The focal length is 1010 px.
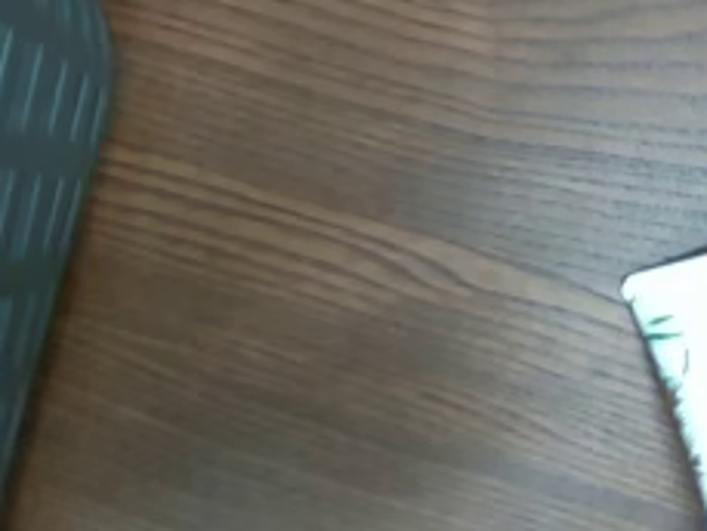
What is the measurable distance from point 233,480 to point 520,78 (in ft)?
0.605

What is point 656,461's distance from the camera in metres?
0.365

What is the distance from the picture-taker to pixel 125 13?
0.381m

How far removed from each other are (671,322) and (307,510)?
5.99 inches

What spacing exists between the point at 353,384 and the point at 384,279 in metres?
0.041

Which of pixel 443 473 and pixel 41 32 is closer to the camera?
pixel 41 32

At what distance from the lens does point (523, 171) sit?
36.8 centimetres

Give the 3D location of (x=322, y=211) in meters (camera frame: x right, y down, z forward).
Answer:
(-0.011, -0.020, 0.375)

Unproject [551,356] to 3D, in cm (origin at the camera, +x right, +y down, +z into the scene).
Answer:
(7.3, 3.4, 36.8)

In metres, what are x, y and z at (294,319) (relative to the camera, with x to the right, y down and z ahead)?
(-0.021, 0.021, 0.378)

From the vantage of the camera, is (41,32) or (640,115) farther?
(640,115)

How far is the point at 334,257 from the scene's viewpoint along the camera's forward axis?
37.5cm

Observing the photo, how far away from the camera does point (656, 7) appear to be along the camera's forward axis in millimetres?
362

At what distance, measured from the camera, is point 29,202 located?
0.293 m

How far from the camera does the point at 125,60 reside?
381mm

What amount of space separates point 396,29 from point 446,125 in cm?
3.9

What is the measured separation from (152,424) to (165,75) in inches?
5.17

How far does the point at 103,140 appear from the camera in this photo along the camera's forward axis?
14.94 inches

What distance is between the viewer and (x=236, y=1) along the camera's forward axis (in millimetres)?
376

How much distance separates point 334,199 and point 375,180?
1.6cm
